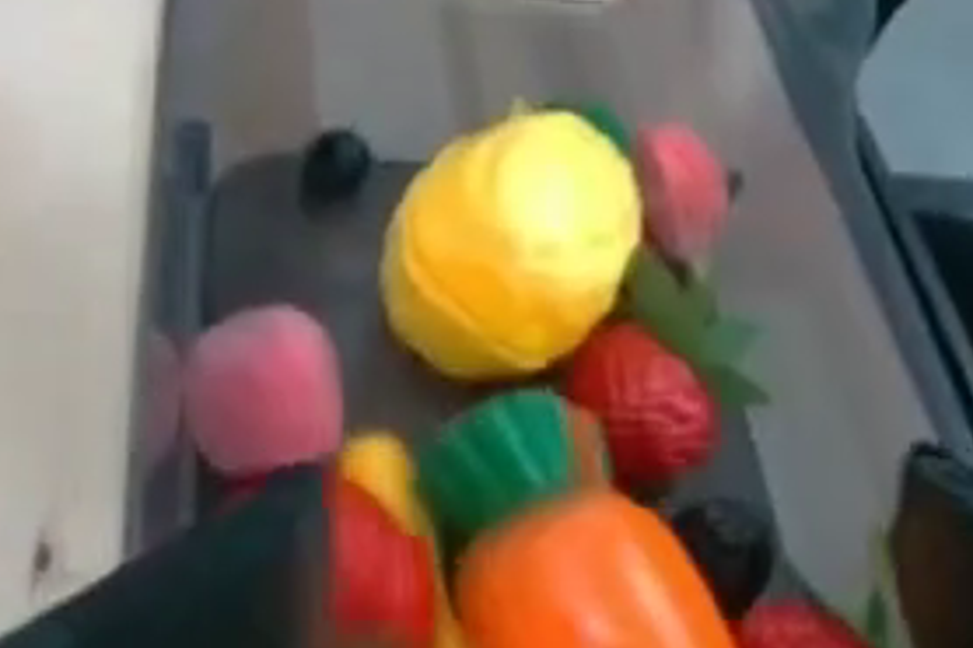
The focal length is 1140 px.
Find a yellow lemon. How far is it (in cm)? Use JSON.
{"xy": [509, 246], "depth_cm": 20.8}
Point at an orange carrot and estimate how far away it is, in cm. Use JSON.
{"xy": [603, 646], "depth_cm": 17.3}
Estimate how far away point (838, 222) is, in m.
0.267
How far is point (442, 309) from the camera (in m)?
0.213
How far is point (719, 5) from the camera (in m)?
0.252
